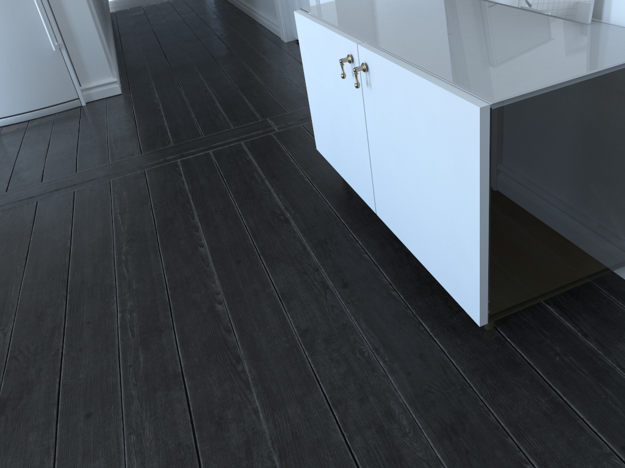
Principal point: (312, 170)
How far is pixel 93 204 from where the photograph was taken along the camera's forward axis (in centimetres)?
251

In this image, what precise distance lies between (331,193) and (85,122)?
2014mm

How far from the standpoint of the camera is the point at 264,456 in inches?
50.5

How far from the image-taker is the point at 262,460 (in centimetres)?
127

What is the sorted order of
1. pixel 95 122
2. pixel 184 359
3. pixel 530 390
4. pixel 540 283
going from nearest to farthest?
pixel 530 390 < pixel 184 359 < pixel 95 122 < pixel 540 283

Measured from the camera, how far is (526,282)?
8735 millimetres

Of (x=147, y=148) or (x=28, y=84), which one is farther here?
(x=28, y=84)

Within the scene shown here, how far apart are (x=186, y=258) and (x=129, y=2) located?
649 centimetres

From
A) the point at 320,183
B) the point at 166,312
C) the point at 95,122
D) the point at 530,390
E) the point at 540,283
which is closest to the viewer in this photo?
the point at 530,390

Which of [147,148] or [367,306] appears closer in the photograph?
[367,306]

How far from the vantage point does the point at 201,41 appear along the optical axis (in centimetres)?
491

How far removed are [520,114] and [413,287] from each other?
788cm

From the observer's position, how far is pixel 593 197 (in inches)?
341

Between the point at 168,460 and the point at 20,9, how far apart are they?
3104mm

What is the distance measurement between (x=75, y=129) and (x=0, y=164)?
489mm

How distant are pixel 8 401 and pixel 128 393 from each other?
0.36m

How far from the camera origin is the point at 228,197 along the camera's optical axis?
2.38 m

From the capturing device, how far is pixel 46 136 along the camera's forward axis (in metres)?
3.38

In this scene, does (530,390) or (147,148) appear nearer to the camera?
(530,390)

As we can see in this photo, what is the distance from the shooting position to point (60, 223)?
2.40 metres

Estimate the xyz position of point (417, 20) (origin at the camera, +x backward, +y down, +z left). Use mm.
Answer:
(-6020, -1679, -1173)

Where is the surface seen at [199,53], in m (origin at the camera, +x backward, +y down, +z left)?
(-4.53, -0.98, 0.95)

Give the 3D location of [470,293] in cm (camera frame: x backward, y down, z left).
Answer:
(-136, 31, -40)
